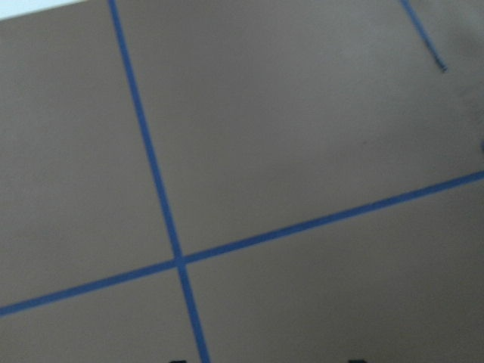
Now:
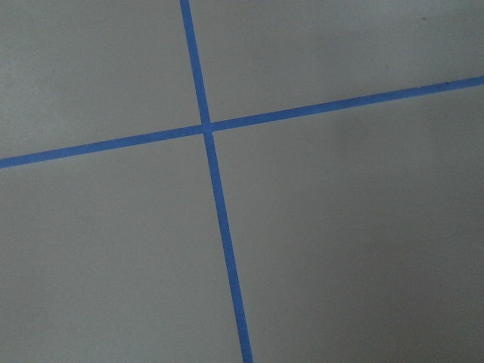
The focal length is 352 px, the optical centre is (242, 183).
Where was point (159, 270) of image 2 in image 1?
out of view
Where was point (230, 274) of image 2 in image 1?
out of view
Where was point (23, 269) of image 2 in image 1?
out of view
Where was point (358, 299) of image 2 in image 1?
out of view
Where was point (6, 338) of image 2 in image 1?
out of view
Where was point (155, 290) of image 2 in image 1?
out of view
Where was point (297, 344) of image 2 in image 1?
out of view
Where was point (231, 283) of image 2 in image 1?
out of view
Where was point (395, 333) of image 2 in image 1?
out of view
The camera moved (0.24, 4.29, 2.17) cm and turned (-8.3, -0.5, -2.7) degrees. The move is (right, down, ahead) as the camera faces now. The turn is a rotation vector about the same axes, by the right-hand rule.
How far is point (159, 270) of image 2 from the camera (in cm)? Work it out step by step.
Match in image 1: out of view, so can't triangulate
Depth by eye ≈ 36.8 cm
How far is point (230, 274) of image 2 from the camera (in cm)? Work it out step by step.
Match in image 1: out of view, so can't triangulate
Depth by eye ≈ 36.8 cm
